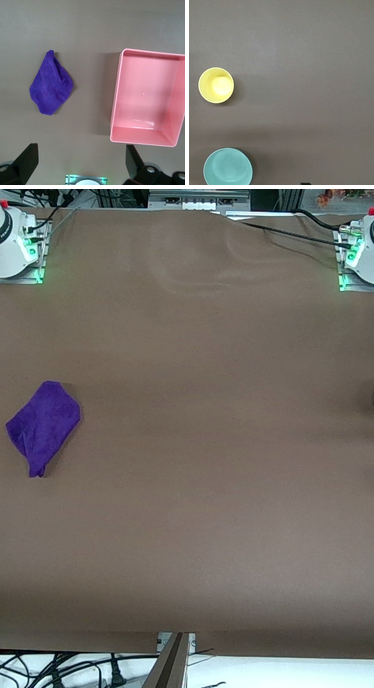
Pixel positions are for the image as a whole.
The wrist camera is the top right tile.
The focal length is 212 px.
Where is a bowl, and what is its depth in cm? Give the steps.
Position in the image: (227, 172)
Edge pixels: (203, 171), (252, 171)
Span in the image = 252 - 203 = 49 px
Real span ≈ 12.4 cm
Distance = focal length · real span / span in the image = 212 · 12.4 / 49 = 53.6 cm
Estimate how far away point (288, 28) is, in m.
0.520
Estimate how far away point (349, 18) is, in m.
0.515
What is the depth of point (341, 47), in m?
0.522
